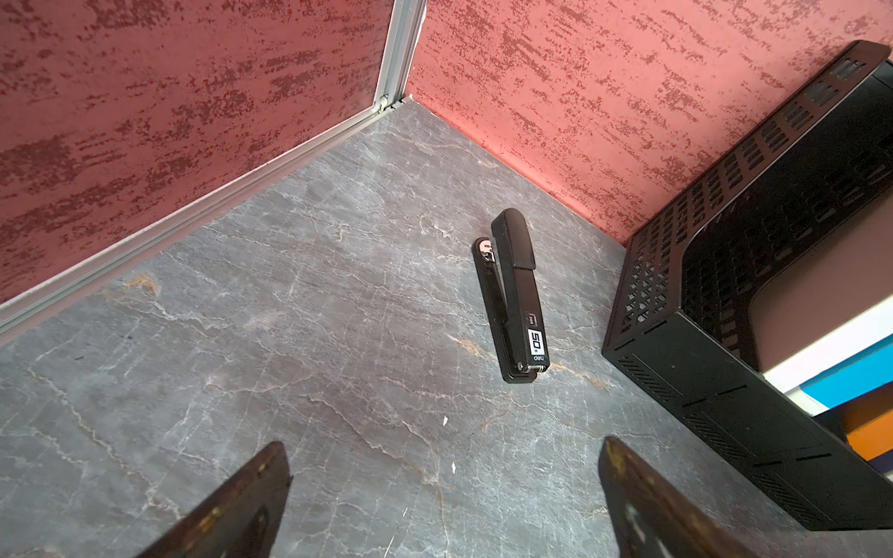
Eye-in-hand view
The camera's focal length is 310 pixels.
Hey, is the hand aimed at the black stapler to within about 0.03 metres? No
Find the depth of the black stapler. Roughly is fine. About 0.27 metres
